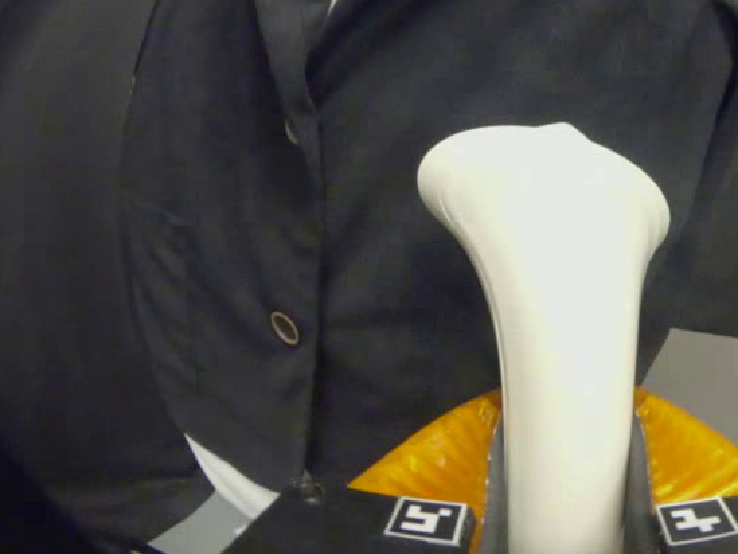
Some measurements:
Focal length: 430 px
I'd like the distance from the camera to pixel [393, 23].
Estimated at 18.4 centimetres.
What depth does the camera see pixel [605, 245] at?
It's about 10.9 centimetres away.
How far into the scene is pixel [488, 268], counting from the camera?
Somewhere near 12.3 centimetres.
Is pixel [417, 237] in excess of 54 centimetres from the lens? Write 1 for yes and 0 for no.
0
